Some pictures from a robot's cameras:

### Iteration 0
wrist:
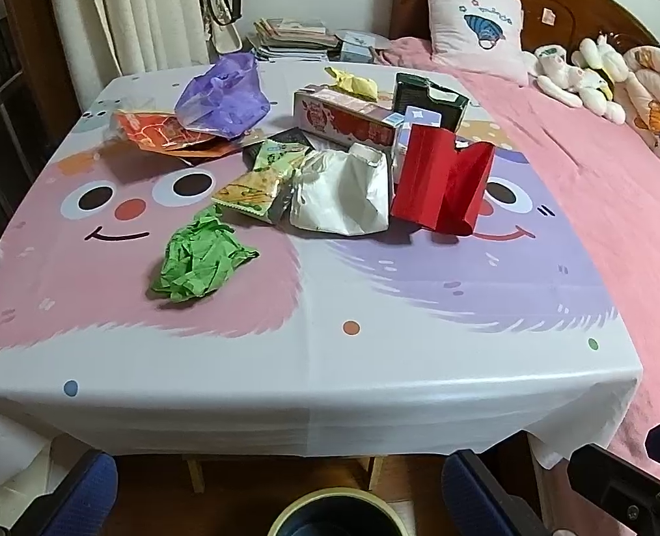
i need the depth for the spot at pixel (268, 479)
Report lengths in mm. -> 780
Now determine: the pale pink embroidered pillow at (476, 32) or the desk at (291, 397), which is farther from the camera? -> pale pink embroidered pillow

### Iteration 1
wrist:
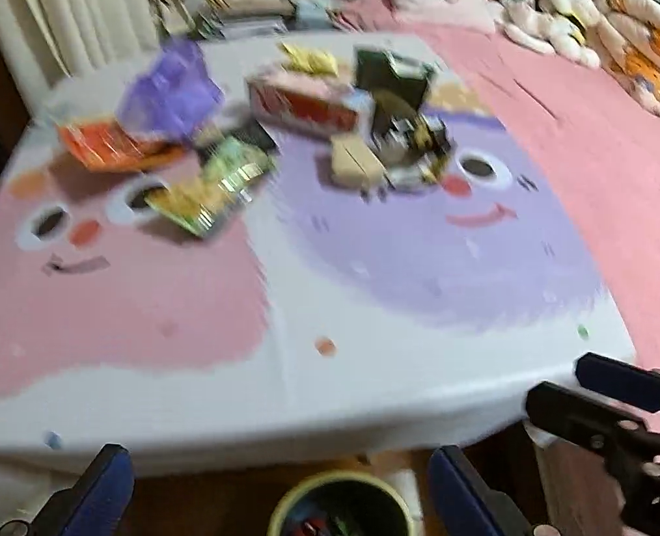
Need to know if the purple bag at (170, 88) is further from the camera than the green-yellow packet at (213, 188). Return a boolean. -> True
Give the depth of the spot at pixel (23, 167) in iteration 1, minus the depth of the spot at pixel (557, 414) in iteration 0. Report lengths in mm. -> 75
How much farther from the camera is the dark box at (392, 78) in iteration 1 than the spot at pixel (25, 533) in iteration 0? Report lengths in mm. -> 334
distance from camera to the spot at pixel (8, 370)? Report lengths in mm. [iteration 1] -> 245
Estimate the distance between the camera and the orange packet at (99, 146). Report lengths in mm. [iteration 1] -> 346
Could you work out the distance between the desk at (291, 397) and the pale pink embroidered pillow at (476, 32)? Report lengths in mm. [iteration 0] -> 1334
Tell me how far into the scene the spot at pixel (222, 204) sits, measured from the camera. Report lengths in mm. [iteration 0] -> 345
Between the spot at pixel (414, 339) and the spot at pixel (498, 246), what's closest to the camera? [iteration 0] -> spot at pixel (414, 339)
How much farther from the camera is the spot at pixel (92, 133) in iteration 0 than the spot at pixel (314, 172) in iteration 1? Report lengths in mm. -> 97
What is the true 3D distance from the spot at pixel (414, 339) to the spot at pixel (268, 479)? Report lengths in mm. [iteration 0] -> 666
